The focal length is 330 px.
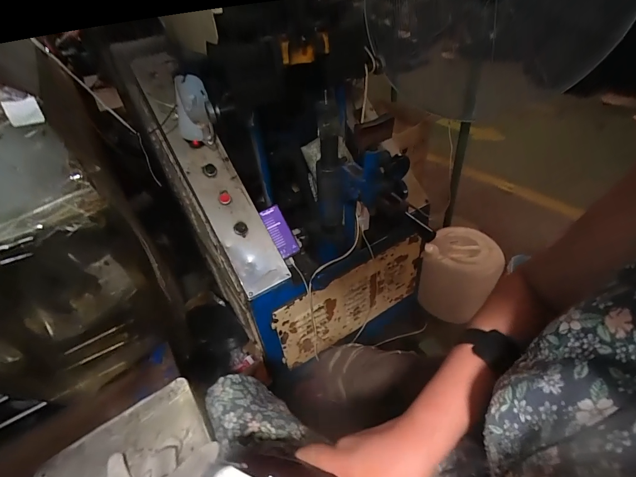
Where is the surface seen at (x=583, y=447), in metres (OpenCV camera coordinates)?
(0.145, 0.114, 0.181)

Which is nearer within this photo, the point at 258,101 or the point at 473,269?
the point at 258,101

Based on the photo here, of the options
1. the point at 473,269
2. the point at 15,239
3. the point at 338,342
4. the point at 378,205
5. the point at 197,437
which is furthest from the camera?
the point at 473,269

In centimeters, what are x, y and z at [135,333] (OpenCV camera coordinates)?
(-43.6, 22.8, 80.3)

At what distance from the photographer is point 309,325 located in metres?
1.017

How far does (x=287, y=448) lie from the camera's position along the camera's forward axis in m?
0.411

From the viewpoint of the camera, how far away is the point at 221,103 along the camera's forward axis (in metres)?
0.716

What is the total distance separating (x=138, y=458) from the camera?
1.528ft

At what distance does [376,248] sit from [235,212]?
1.452 feet

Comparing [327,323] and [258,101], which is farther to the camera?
[327,323]

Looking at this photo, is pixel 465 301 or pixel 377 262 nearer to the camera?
pixel 377 262

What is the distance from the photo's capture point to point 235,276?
0.864 m

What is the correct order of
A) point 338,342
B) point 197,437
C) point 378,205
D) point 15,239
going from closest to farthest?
point 15,239 < point 197,437 < point 378,205 < point 338,342

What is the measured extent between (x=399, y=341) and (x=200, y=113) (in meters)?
1.084

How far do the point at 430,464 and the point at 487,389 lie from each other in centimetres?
9.3

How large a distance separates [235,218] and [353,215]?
1.099 ft

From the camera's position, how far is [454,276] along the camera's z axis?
4.419ft

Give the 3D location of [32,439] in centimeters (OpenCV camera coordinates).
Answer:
(-50.1, 35.3, 59.0)

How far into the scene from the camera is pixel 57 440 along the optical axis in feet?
1.897

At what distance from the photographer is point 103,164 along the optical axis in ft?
4.530

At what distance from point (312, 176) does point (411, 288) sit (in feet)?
1.939

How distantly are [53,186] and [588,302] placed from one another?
1.830 feet

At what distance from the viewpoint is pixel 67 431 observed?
0.587m
